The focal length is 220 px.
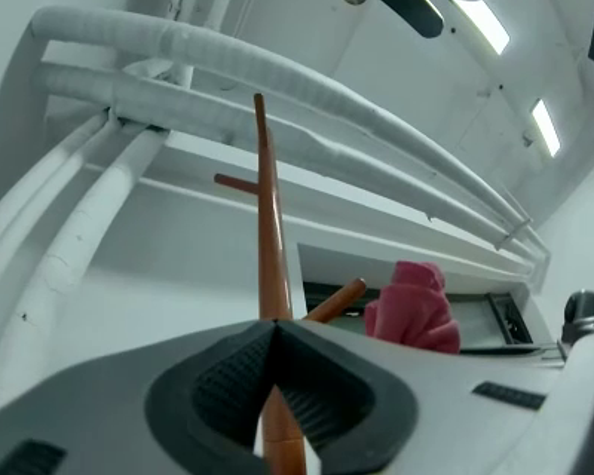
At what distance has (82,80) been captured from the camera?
1.291 ft

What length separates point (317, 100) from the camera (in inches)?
23.41

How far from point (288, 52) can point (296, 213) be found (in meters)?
1.314

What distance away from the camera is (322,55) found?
1392 millimetres

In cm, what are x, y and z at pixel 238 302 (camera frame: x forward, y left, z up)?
(62.1, 16.5, -18.8)

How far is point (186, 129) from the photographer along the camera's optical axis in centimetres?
57.7

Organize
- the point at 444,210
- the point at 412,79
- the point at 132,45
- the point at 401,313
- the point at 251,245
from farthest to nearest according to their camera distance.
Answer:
the point at 412,79, the point at 444,210, the point at 251,245, the point at 132,45, the point at 401,313

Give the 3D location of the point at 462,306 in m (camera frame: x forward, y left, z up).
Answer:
(1.747, -1.458, -0.629)

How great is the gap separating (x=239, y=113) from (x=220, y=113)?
60 millimetres

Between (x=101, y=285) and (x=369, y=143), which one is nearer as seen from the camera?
(x=101, y=285)

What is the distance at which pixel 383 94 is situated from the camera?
1677 millimetres

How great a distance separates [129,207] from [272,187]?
60.7 centimetres

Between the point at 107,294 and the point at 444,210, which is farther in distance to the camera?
the point at 444,210

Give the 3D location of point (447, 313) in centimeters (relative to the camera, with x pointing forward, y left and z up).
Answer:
(14.0, -10.4, -5.4)

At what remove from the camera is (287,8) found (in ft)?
3.594

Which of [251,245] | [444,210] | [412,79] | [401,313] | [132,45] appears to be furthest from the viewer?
[412,79]

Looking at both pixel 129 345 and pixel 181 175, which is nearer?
pixel 129 345

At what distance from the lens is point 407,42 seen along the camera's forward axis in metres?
1.353

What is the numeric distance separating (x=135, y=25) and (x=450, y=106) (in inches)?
100.92

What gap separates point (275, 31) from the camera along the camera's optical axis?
3.970ft

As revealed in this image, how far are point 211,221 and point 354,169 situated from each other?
562 mm

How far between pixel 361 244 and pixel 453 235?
80.7cm

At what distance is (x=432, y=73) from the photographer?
1.559 meters
